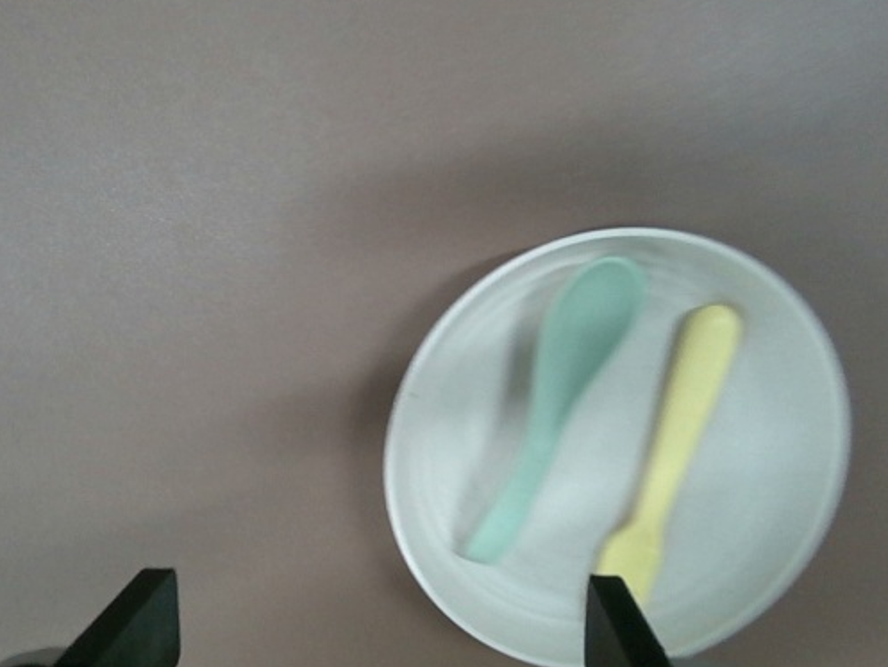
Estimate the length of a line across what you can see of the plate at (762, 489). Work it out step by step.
True span ≈ 20.2 cm
Edges: (385, 482), (848, 410)
Span in the image = sqrt((848 - 385)^2 + (482 - 410)^2) = 469 px
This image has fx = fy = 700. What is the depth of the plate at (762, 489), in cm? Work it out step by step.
Distance = focal length * true span / span in the image = 700 * 20.2 / 469 = 30.1 cm
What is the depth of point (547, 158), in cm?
29.0
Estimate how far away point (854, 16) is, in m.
0.287
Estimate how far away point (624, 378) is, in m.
0.308
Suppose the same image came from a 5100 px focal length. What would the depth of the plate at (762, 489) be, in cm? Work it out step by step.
Distance = focal length * true span / span in the image = 5100 * 20.2 / 469 = 219.7 cm
